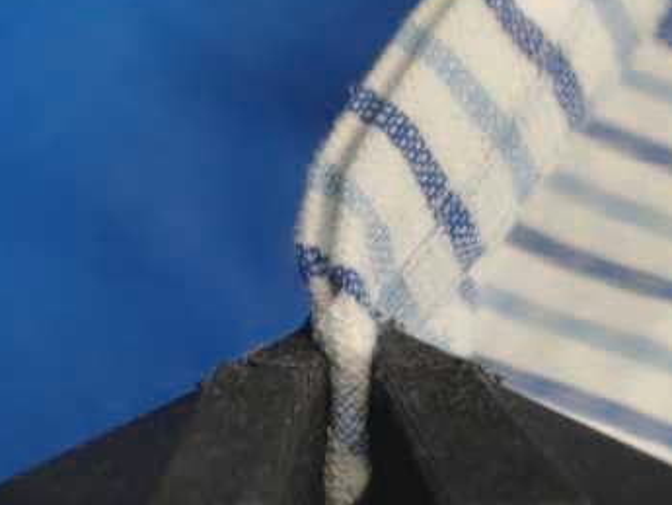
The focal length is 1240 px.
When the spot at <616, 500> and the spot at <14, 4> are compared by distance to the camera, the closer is the spot at <616, 500>.
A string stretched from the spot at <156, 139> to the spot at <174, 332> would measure 43 millimetres.
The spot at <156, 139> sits 255 millimetres from the camera.
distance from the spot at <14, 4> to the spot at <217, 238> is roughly 73 millimetres
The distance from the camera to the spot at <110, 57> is 264 millimetres.
